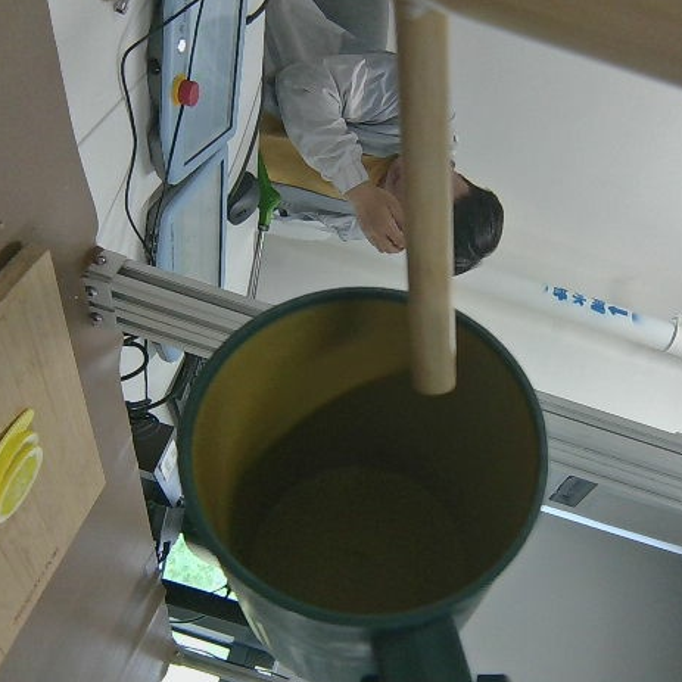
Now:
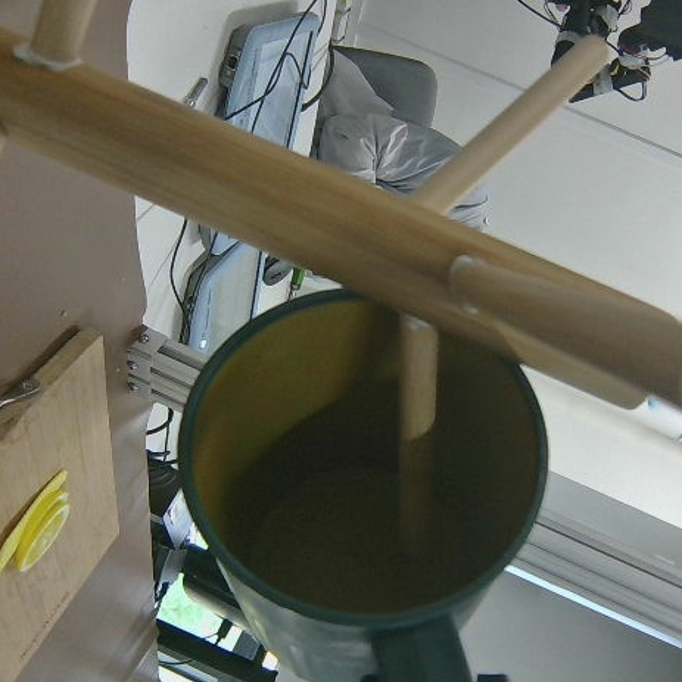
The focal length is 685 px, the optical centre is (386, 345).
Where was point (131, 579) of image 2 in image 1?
[128, 537]
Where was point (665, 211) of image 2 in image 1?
[633, 119]
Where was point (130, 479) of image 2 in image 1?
[109, 426]
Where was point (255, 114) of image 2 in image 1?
[195, 22]
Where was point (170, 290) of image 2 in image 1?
[128, 227]
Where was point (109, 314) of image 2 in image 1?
[56, 229]
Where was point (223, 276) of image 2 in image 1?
[184, 210]
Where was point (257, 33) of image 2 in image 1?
out of view
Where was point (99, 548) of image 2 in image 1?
[85, 500]
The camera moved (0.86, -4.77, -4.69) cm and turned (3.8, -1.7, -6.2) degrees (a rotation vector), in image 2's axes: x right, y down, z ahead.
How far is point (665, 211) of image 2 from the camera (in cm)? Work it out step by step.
Match in image 1: (633, 119)
Lens distortion: small
With the camera's turn undone = (633, 119) rotated by (-3.8, 1.7, 6.2) degrees = (672, 195)
Shift in y = 195 - 211 = -16 px
Pixels from centre = 195 - 345 = -150 px
Depth = (focal length × move down - pixels from centre × move ahead) / shift = (685 × (-4.77) - (-150) × (-4.69)) / (-16) = (-3267.45 - 703.5) / (-16) = -3970.95 / (-16) = 248.2 cm
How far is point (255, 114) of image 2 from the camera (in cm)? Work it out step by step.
Match in image 1: (195, 22)
Lens distortion: small
With the camera's turn undone = (195, 22) rotated by (-3.8, 1.7, 6.2) degrees = (254, 61)
Shift in y = 61 - 114 = -53 px
Pixels from centre = 61 - 345 = -284 px
Depth = (focal length × move down - pixels from centre × move ahead) / shift = (685 × (-4.77) - (-284) × (-4.69)) / (-53) = (-3267.45 - 1331.96) / (-53) = -4599.41 / (-53) = 86.8 cm
